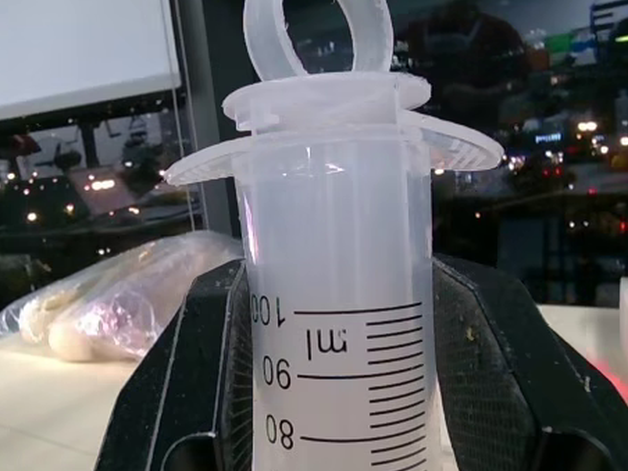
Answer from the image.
- What's the distance from my viewpoint to the spot at 259,317 (cm)? No need to be exact.
- Its depth is about 9cm.
- What distance separates the spot at 179,104 from the spot at 304,234 (cm)? No need to be exact.
- I'd say 113cm.
- Which is farther out, the spot at 179,104 or the spot at 304,234?
- Probably the spot at 179,104.
- Distance between the spot at 423,136 and the spot at 406,338 please
Report lengths in cm. No need to be exact.
- It's about 3cm.
